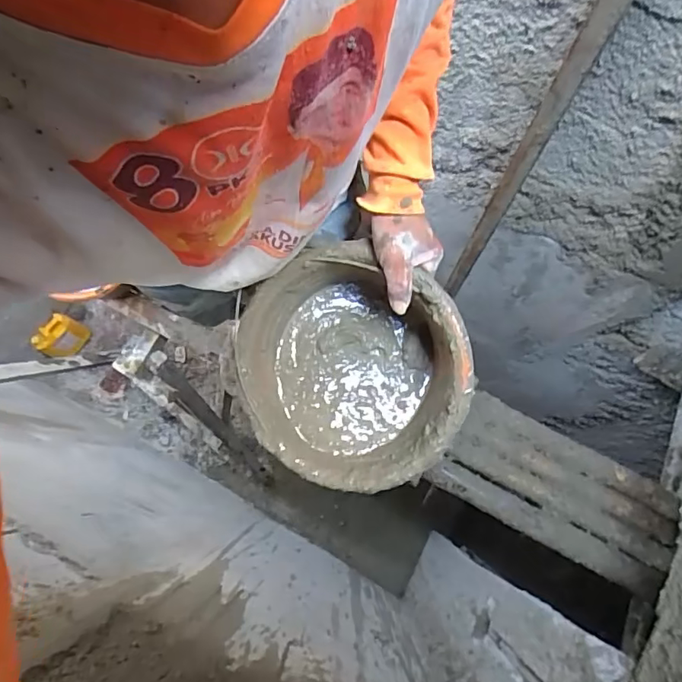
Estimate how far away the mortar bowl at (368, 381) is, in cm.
57.1
